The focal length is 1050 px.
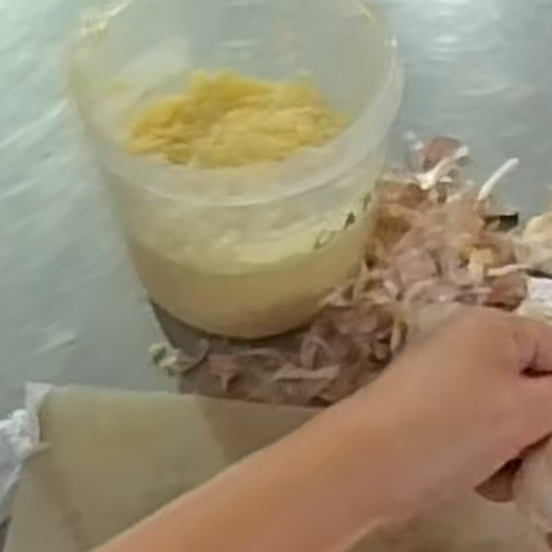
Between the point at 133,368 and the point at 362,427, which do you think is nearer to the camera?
the point at 362,427

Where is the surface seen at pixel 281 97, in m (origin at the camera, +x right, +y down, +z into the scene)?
(0.003, -0.090, 0.525)

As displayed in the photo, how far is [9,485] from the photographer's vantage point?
46.6cm

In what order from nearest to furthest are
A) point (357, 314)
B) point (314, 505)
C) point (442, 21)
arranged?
1. point (314, 505)
2. point (357, 314)
3. point (442, 21)

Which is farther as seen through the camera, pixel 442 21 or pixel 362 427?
pixel 442 21

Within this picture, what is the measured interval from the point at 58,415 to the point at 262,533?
0.161 m

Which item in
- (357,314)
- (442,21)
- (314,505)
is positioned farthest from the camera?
(442,21)

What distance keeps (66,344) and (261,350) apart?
3.92 inches

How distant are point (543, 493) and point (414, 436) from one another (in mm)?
53

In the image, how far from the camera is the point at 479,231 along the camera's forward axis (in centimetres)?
52.6

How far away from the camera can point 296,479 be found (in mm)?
355

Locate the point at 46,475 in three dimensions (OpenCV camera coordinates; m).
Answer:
(-0.100, 0.087, 0.463)

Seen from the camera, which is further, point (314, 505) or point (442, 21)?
point (442, 21)

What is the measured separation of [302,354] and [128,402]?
0.084 meters

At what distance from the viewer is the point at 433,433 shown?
363 mm

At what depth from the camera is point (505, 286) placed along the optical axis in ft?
1.654

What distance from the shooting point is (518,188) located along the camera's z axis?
58.0 cm

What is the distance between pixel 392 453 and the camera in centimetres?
36.1

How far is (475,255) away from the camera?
1.703 ft

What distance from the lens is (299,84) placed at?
0.527 m

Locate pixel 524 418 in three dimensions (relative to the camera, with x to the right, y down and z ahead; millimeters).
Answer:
(86, 50, 369)

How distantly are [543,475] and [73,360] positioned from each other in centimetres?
24.2

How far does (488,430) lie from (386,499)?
4.2 cm
